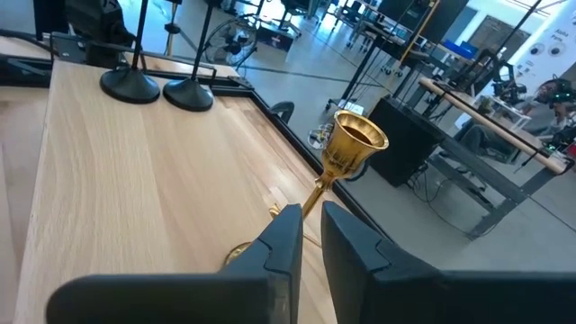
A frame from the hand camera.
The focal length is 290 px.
The in-plane displacement between the gripper axis and the gold holder seen at (356, 139) amounts to 1.0 inches right and 0.6 inches up.
Along where the gripper points, the separation between its tips and the gold holder seen at (356, 139) is 2.0 inches.
